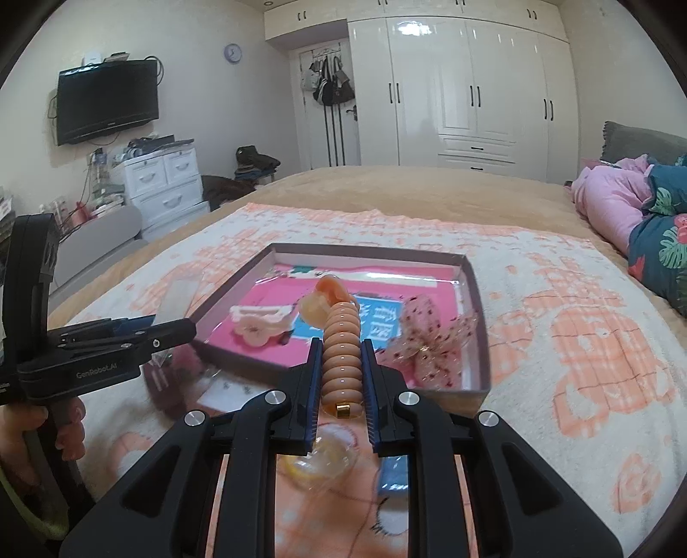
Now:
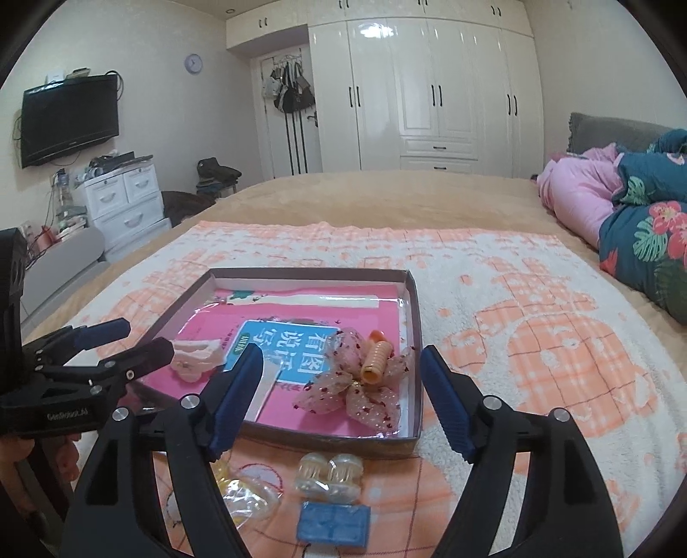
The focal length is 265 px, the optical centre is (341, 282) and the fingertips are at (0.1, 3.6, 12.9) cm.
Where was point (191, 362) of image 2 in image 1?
[260, 326]
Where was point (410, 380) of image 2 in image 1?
[472, 348]
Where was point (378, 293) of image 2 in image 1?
[435, 275]
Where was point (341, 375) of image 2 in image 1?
[413, 341]
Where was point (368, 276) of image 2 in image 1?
[427, 258]
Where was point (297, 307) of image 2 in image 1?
[361, 282]
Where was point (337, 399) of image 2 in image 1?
[407, 363]
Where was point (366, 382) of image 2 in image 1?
[434, 347]
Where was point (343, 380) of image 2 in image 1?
[414, 345]
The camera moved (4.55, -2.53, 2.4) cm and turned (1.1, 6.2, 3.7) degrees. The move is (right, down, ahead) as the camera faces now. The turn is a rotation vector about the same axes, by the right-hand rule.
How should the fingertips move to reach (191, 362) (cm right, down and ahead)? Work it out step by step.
Same point in image 1: (260, 326)
Lens distortion: too large to triangulate
Depth ≈ 23.4 cm
Right of the camera ≈ -15.5 cm
Down from the camera ≈ 8.3 cm
Offset = (right, down, depth) - fingertips = (-15.5, 8.3, 23.4) - (0.1, 3.6, 12.9) = (-15.6, 4.7, 10.5) cm
Between the fingers? no
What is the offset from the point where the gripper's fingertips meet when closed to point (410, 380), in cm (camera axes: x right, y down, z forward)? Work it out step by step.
Same point in image 1: (472, 348)
Lens distortion: large, but it mostly cancels out here
Without the rotation = (472, 348) rotated by (-1.1, -6.2, -3.7) degrees = (442, 343)
Parallax in y = 343 - 380 = -37 px
Pixels from centre = 343 - 282 = 61 px
Depth = (focal length · move down - pixels from centre · move ahead) / parallax = (265 · (-2.53) - 61 · 2.4) / (-37) = (-670.45 - 146.4) / (-37) = -816.85 / (-37) = 22.1 cm
Right of the camera ≈ 6.3 cm
Down from the camera ≈ 8.8 cm
Offset = (right, down, depth) - fingertips = (6.3, 8.8, 22.1) - (0.1, 3.6, 12.9) = (6.2, 5.2, 9.2) cm
Between the fingers? no
